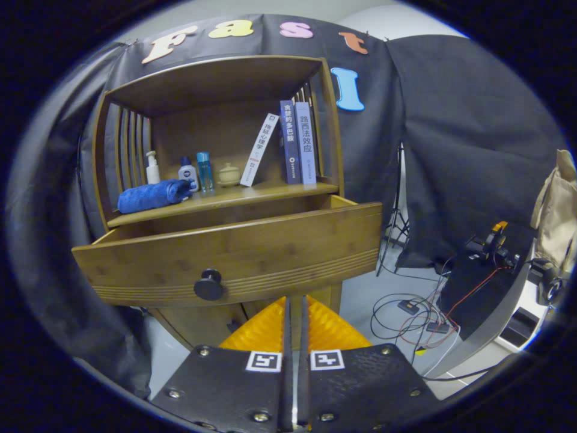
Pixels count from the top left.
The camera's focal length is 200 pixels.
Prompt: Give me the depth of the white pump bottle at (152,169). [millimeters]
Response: 505 millimeters.

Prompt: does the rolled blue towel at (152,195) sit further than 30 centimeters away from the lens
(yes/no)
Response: Yes.

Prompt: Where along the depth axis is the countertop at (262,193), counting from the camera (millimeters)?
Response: 397 millimeters.

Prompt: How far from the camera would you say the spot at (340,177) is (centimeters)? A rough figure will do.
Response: 39 centimeters.

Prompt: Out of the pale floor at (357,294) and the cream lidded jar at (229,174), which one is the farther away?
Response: The pale floor.

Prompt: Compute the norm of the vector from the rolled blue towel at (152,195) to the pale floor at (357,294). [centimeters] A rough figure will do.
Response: 100 centimeters.

